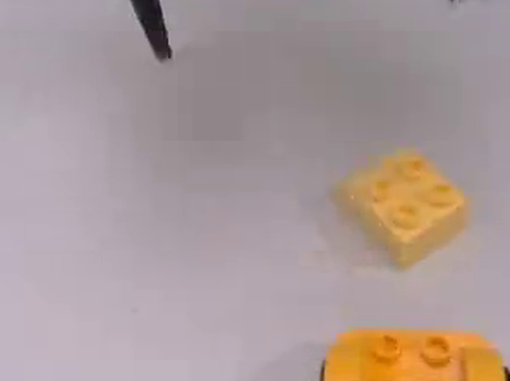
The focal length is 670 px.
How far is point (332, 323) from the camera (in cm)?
25.8
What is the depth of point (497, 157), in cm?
29.2
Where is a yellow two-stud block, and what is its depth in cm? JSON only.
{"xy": [402, 199], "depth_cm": 26.4}
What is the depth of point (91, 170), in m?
0.328
